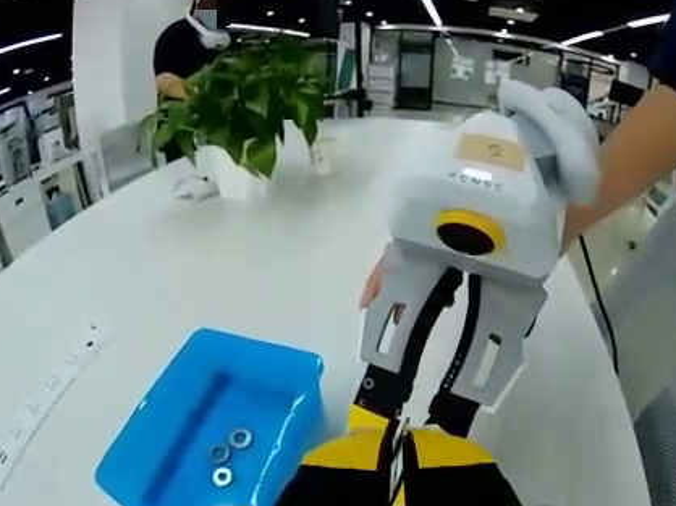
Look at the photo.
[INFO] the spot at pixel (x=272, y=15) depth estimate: 4.49 meters
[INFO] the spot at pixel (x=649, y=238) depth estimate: 0.27 meters
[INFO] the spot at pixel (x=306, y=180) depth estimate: 0.79 meters
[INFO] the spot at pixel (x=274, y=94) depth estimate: 0.54 meters
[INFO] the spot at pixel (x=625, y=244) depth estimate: 1.96 meters
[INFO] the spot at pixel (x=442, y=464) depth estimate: 0.08 meters
